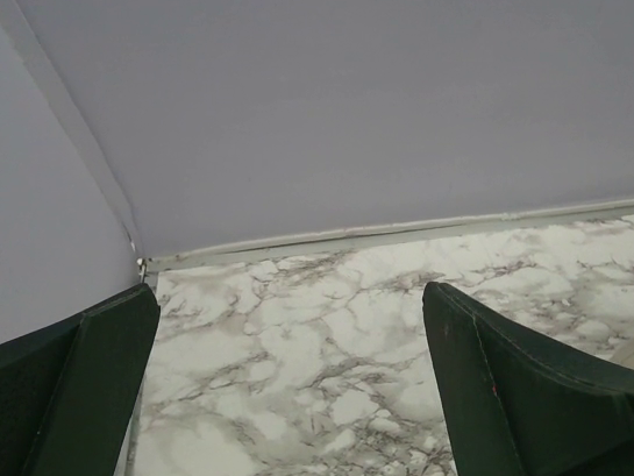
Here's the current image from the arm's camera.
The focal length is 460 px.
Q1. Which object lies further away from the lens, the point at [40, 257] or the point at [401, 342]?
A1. point at [401, 342]

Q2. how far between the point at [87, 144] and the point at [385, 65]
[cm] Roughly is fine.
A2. 39

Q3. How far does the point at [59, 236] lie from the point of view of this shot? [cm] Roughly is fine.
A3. 50

